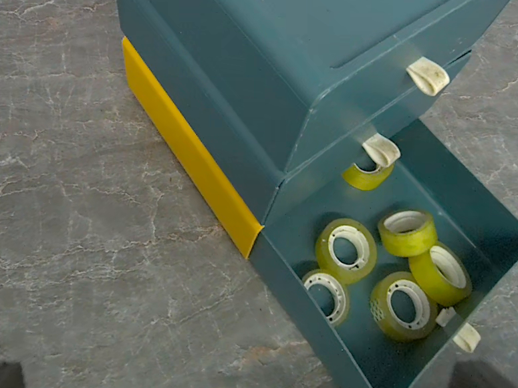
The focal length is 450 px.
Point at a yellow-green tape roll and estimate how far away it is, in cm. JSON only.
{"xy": [402, 329], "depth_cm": 35.2}
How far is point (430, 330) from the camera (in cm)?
35.3
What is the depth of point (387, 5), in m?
0.230
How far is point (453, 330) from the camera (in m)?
0.312
